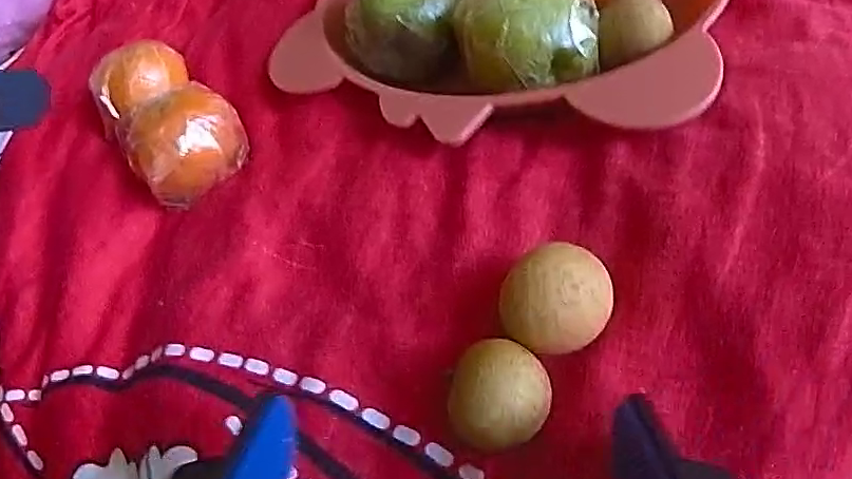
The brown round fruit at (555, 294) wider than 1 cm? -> yes
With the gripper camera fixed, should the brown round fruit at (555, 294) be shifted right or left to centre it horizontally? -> left
